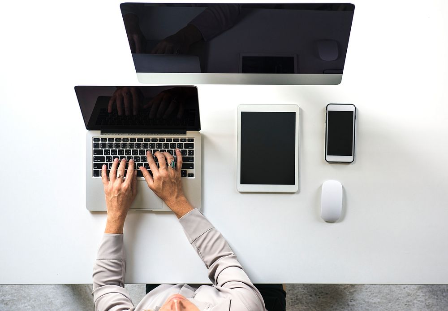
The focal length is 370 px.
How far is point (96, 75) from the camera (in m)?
1.027
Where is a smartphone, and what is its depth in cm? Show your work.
Pixel: (340, 133)
Edge pixels: (339, 161), (341, 103)
Size in pixels = √((341 − 339)² + (161 − 103)²) = 58 px
Physical size ≈ 15.9 cm
Distance = focal length × physical size / size in pixels = 370 × 15.9 / 58 = 101.4 cm
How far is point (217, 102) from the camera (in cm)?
103.6
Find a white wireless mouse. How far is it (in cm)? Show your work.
Pixel: (331, 200)
Edge pixels: (330, 221), (333, 180)
Size in pixels = √((333 − 330)² + (221 − 180)²) = 41 px
Physical size ≈ 11.2 cm
Distance = focal length × physical size / size in pixels = 370 × 11.2 / 41 = 101.1 cm
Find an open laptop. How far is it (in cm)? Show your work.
Pixel: (140, 137)
Edge pixels: (84, 120), (200, 155)
Size in pixels = √((200 − 84)² + (155 − 120)²) = 121 px
Physical size ≈ 33.3 cm
Distance = focal length × physical size / size in pixels = 370 × 33.3 / 121 = 101.8 cm
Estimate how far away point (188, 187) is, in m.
1.029
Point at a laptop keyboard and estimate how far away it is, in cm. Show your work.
Pixel: (139, 152)
Edge pixels: (92, 152), (194, 152)
Size in pixels = 194 − 92 = 102 px
Physical size ≈ 27.9 cm
Distance = focal length × physical size / size in pixels = 370 × 27.9 / 102 = 101.2 cm
